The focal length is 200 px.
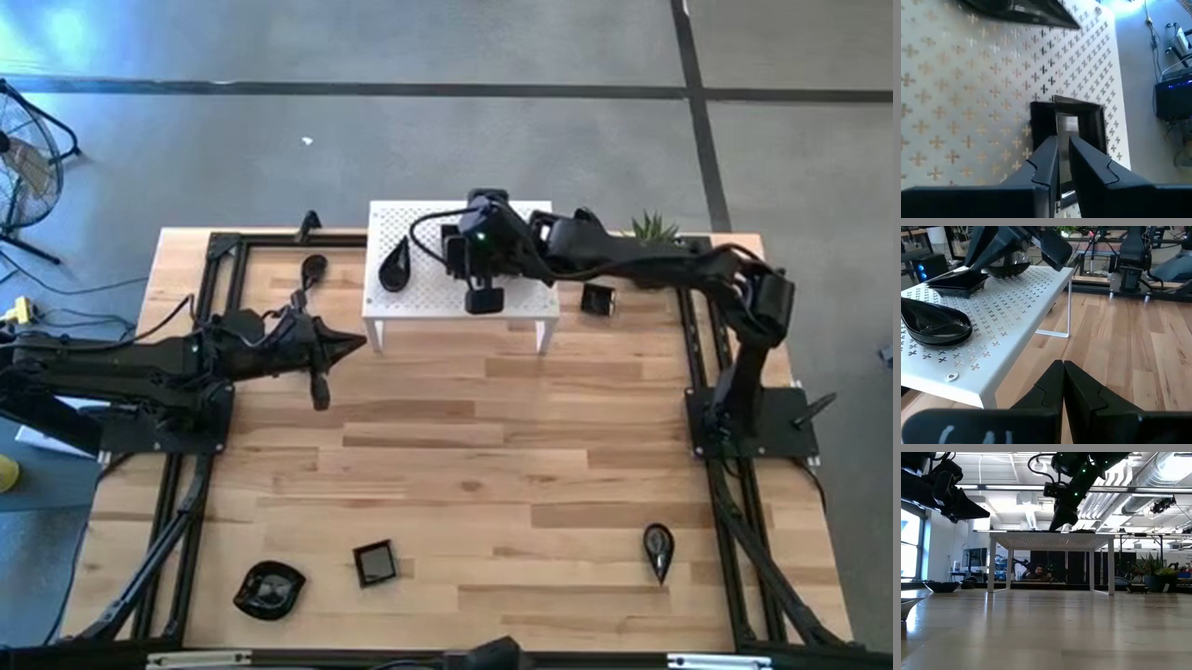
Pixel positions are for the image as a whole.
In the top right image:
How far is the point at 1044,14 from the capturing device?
0.441 ft

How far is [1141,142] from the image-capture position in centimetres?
208.8

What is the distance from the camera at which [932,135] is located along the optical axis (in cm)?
10.0

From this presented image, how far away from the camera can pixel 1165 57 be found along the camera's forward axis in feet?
9.175

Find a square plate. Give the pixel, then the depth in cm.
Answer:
[1068,121], 13.9 cm

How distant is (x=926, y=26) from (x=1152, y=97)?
8.718 feet

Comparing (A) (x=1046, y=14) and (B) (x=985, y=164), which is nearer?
(B) (x=985, y=164)

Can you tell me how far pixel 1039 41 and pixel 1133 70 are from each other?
233.9cm

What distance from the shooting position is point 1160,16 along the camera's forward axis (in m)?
2.951

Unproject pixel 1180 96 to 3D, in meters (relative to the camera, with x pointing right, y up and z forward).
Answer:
(1.581, 0.147, 2.292)

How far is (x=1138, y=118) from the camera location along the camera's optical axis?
2.127 m

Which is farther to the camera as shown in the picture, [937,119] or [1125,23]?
[1125,23]

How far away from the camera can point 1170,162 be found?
2.392 meters

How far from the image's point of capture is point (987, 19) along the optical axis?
0.129 meters

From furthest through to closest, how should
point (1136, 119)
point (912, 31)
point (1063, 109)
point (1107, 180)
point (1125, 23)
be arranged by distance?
point (1125, 23), point (1136, 119), point (1063, 109), point (912, 31), point (1107, 180)

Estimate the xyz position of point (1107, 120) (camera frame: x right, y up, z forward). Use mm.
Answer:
(56, -10, 182)

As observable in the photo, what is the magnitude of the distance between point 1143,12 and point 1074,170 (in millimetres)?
3152

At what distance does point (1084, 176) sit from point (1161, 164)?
8.603ft
